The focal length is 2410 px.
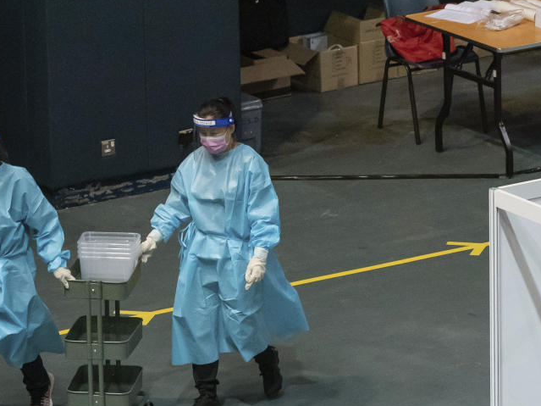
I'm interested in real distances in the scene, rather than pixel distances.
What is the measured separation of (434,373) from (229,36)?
242 inches

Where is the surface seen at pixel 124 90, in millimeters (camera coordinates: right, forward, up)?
(-1063, 17621, 822)

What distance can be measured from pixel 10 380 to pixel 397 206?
16.8 feet

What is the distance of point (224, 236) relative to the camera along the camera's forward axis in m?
11.6

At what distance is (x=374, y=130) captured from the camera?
20.8 m

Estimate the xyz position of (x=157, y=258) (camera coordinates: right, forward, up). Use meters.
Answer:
(-0.74, 15.87, -0.36)

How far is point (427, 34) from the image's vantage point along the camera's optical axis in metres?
20.1

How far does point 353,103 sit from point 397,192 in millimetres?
4557

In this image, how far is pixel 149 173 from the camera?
1829cm

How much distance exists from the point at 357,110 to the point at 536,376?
1609 cm

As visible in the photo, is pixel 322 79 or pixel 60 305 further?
pixel 322 79

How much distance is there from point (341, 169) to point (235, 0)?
5.65 feet

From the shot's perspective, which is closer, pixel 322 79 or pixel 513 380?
pixel 513 380

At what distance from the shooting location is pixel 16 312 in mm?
11316

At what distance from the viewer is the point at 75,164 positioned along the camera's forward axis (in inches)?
691

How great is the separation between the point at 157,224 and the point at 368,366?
66.7 inches

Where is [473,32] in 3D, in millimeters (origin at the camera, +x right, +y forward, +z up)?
(1564, 18615, 1310)

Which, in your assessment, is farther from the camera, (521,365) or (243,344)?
(243,344)

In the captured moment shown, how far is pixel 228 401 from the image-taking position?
40.7 ft

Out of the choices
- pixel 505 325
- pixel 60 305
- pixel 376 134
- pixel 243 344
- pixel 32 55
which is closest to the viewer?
pixel 505 325

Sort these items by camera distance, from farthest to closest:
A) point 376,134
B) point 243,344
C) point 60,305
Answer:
1. point 376,134
2. point 60,305
3. point 243,344

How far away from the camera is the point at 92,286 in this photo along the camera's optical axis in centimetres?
1124

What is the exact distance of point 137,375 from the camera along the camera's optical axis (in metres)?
11.9
